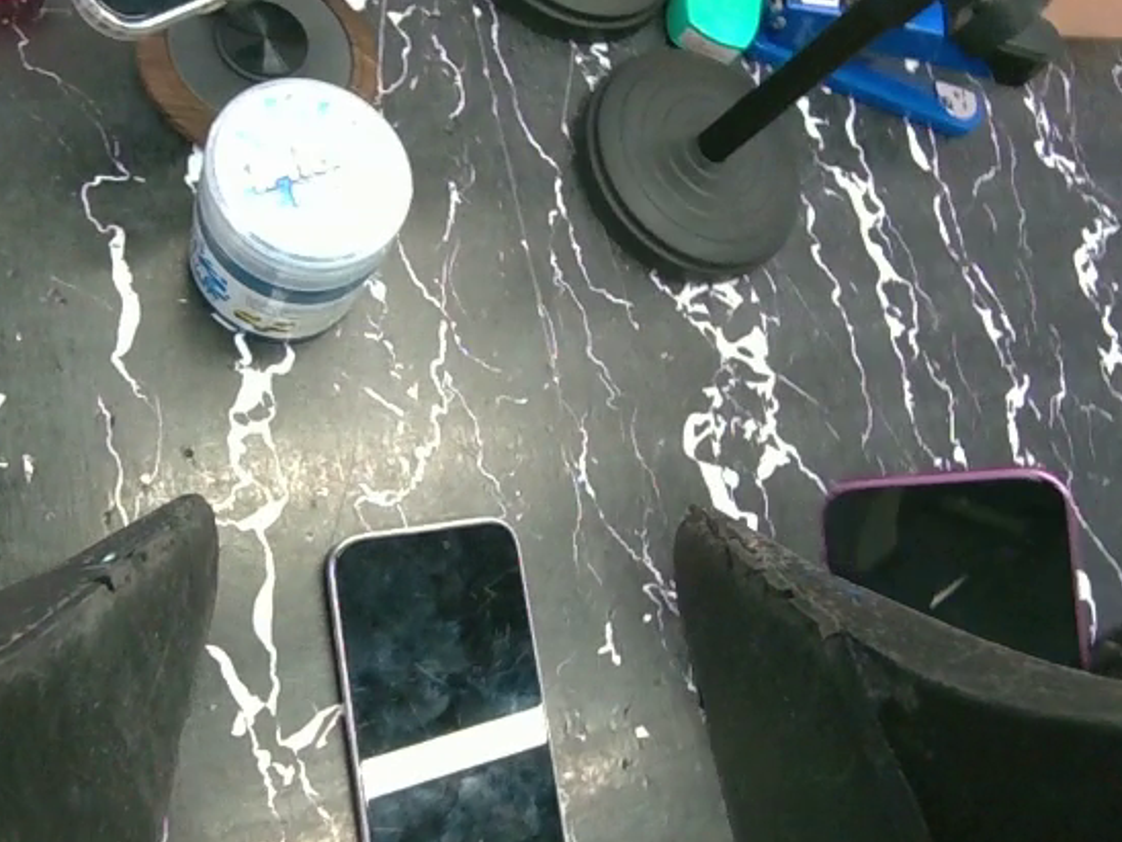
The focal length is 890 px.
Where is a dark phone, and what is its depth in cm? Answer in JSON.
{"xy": [426, 591], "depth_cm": 31.3}
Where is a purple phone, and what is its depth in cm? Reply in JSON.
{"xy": [946, 539], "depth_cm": 33.6}
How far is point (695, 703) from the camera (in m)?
0.35
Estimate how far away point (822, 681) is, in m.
0.09
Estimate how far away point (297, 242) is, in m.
0.26
